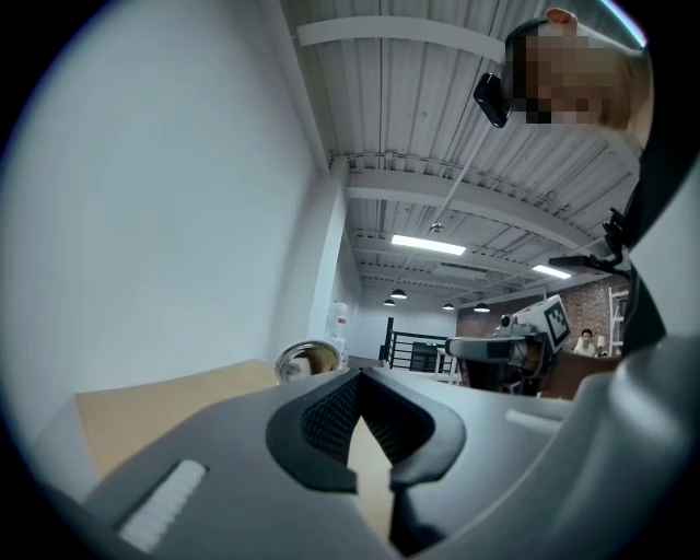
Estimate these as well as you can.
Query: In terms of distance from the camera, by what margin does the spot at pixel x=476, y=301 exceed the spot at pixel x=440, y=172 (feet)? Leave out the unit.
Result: 8.3
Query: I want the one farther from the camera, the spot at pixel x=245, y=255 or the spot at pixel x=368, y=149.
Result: spot at pixel x=368, y=149
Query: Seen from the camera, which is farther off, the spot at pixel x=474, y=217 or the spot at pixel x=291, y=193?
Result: spot at pixel x=474, y=217
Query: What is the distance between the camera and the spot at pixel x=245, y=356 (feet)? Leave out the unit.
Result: 3.1
